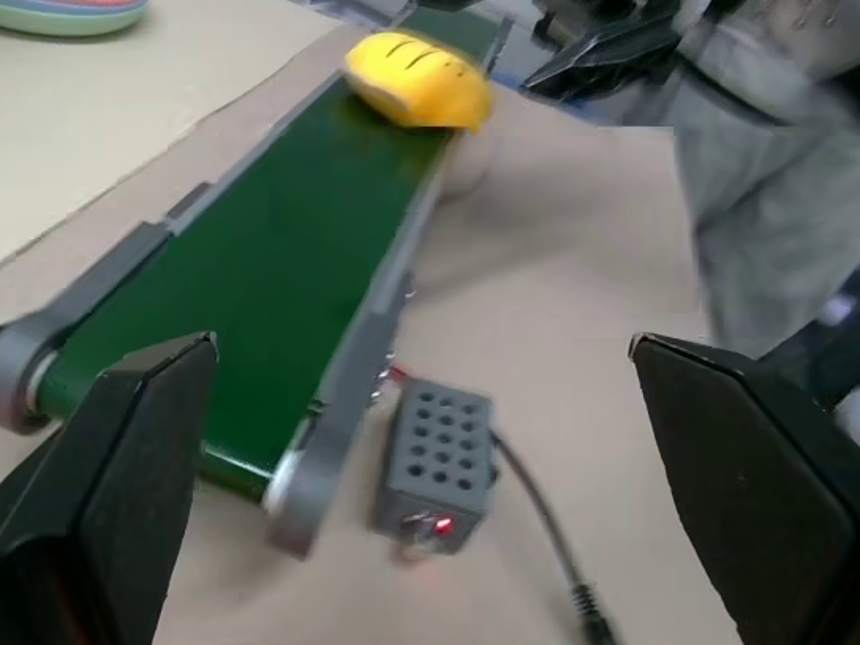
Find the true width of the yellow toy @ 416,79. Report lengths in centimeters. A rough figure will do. Roughly 5cm.
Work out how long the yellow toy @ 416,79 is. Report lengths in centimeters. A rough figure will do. Roughly 8cm.
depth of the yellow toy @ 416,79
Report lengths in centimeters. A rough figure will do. Roughly 32cm.
